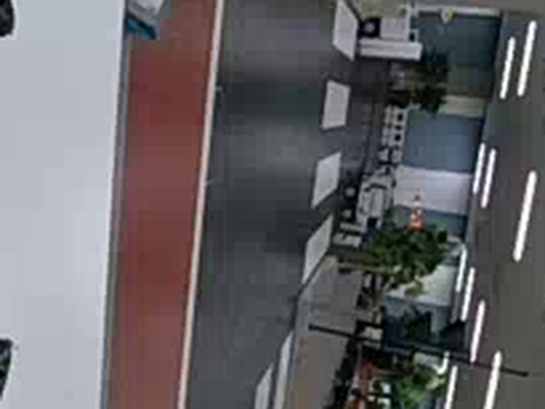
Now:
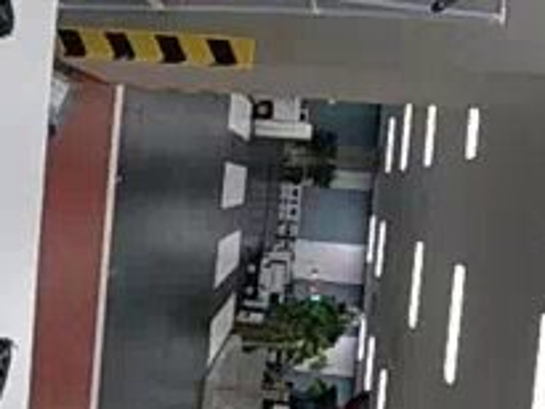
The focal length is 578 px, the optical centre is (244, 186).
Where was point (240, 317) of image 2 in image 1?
[336, 239]
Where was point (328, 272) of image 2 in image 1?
[430, 200]
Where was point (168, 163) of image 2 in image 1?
[269, 77]
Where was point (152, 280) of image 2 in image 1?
[250, 194]
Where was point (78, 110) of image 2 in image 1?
[177, 14]
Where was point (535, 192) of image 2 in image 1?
out of view
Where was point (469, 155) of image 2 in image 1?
out of view
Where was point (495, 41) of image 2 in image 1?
out of view
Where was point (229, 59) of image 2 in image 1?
out of view
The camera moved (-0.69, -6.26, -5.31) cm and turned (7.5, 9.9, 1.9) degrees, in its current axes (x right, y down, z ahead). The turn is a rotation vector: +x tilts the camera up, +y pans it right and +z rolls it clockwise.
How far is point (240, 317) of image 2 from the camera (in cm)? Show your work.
Same point in image 1: (336, 239)
Lens distortion: small
Corrected for the turn = (336, 239) rotated by (-7.5, -9.9, -1.9) degrees = (239, 314)
Shift in y = 314 − 317 = -3 px, too small to triangulate
Estimated depth ≈ 918.0 cm
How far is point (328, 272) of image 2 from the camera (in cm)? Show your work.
Same point in image 1: (430, 200)
Lens distortion: small
Corrected for the turn = (430, 200) rotated by (-7.5, -9.9, -1.9) degrees = (327, 270)
Shift in y = 270 − 272 = -2 px, too small to triangulate
Estimated depth ≈ 1331.4 cm
